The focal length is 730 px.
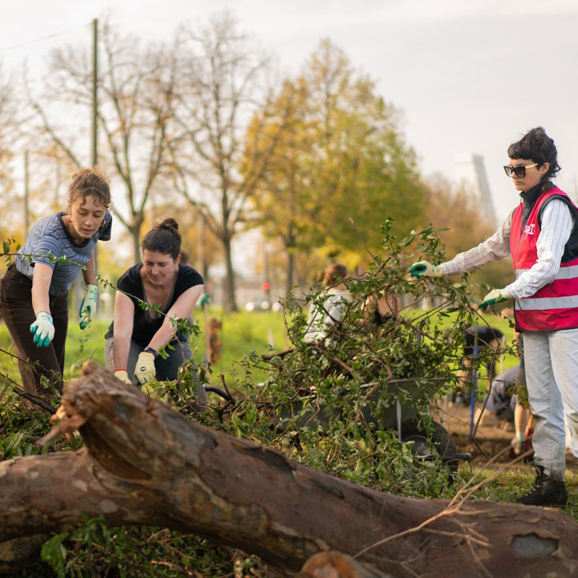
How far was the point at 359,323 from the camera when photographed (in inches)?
163

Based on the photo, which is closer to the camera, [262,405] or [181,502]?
[181,502]

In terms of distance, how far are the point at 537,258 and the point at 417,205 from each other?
2307cm

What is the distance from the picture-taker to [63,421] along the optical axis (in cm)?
218

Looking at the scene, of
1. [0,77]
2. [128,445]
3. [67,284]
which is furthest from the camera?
[0,77]

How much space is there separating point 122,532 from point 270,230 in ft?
78.2

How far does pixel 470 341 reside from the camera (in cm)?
618

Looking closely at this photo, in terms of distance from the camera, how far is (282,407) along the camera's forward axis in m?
3.74

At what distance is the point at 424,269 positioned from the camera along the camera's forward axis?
4121 mm

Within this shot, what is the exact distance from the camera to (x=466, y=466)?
4523mm

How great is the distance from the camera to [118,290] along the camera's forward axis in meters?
4.09

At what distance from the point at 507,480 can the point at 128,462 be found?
11.5 feet

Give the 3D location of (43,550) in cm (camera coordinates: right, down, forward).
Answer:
(-73, 78, 216)

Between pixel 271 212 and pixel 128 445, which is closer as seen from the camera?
pixel 128 445

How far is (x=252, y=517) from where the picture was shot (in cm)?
223

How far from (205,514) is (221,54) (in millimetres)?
22587

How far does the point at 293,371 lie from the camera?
3906 mm

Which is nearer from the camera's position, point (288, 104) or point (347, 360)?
point (347, 360)

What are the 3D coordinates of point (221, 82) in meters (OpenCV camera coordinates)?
(-2.15, -6.63, 23.27)

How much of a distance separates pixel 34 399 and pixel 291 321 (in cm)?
146

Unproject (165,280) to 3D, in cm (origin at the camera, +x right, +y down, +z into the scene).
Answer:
(-70, -5, 414)

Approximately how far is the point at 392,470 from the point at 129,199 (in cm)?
1922

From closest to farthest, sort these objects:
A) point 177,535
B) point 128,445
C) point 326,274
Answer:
point 128,445 < point 177,535 < point 326,274
